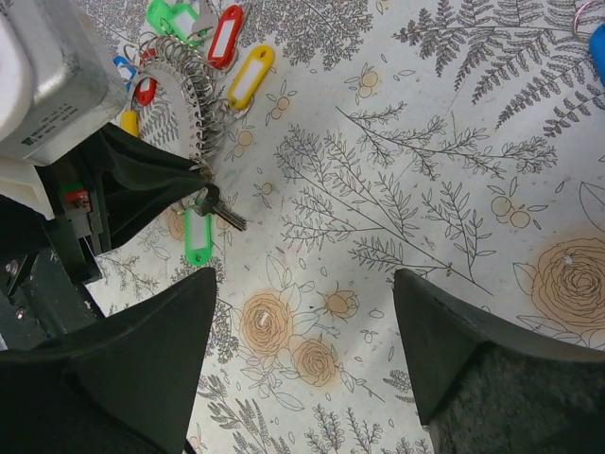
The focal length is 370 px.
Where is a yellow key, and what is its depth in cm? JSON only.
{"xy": [261, 57], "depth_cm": 26.0}
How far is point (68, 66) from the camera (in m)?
0.096
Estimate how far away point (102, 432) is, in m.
0.070
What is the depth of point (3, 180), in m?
0.114
